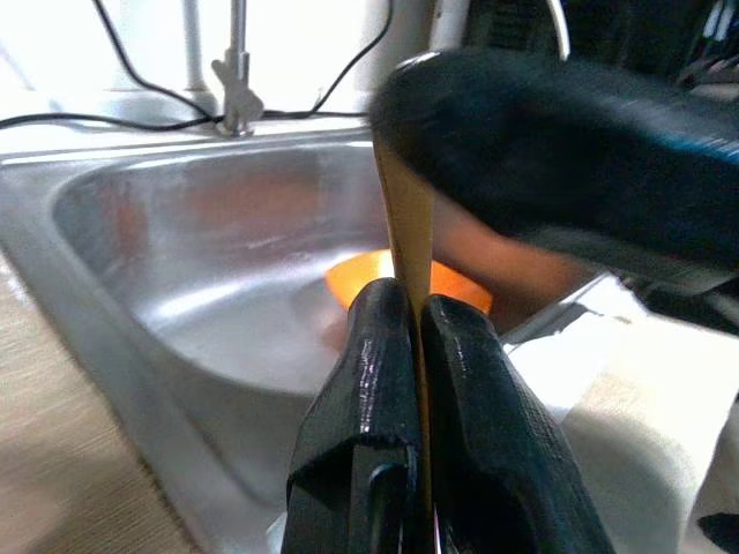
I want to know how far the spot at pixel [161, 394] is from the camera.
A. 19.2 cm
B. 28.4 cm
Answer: A.
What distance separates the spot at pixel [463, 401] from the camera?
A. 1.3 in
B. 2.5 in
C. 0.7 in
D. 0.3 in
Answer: B.
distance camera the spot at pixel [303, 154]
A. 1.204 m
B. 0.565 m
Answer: B.
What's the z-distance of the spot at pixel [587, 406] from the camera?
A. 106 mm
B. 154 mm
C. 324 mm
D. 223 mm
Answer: D.
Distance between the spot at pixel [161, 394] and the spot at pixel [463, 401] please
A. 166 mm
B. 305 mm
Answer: A.
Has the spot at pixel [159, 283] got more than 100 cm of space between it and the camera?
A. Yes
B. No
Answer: B.
